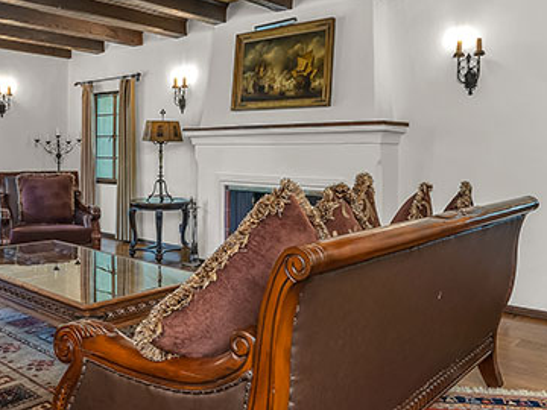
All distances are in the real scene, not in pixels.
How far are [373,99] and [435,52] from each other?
58cm

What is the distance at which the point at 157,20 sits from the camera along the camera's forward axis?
225 inches

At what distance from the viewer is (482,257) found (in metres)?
2.33

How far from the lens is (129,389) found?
5.00 feet

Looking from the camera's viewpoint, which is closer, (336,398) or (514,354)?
(336,398)

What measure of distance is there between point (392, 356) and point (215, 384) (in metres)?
0.66

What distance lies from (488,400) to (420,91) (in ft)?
8.27

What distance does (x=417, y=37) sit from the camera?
4507mm

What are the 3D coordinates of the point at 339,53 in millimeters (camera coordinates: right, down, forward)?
(534, -1283, 4738)

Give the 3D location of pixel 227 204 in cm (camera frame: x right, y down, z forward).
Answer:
(-49, -2, 561)

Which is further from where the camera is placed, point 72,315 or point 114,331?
point 72,315

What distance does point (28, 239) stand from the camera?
4877 mm

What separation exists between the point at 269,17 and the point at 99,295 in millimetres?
3390

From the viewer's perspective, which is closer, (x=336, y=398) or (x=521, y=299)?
(x=336, y=398)

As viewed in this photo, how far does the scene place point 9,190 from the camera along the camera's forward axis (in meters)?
5.30

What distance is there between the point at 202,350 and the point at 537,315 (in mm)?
3381

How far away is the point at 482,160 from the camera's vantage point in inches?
169

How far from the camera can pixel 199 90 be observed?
6.02 metres

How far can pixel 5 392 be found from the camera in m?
2.61

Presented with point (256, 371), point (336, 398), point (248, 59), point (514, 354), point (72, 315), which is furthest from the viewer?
point (248, 59)

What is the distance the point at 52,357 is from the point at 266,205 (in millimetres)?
2168

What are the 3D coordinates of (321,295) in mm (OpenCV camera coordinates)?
(100, 200, 1315)

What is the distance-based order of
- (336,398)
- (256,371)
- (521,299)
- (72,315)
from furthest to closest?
(521,299), (72,315), (336,398), (256,371)
